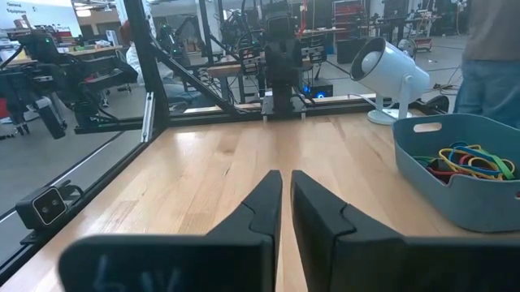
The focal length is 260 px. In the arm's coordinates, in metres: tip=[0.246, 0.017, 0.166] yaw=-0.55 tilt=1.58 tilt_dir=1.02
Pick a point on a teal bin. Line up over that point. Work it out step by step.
Teal bin: at (477, 202)
Where the gripper would land: below the picture
Gap right in the picture ≈ 0.214 m
Gap up in the picture ≈ 0.149 m
Picture right, in the arm's axes = (cos(yaw), sin(yaw)) = (cos(-0.55), sin(-0.55)) = (0.853, -0.523)
Picture up, in the arm's axes = (-sin(yaw), cos(yaw)) = (0.523, 0.853)
Move = gap right × picture right + gap up × picture up = 0.214 × (0.853, -0.523) + 0.149 × (0.523, 0.853) = (0.260, 0.015) m
New position = tip + move = (0.246, 0.017) + (0.260, 0.015) = (0.506, 0.032) m
Distance to move = √(0.260² + 0.015²) = 0.260 m
Lined up already (within 0.02 m)? 0.260 ≥ 0.02, so no
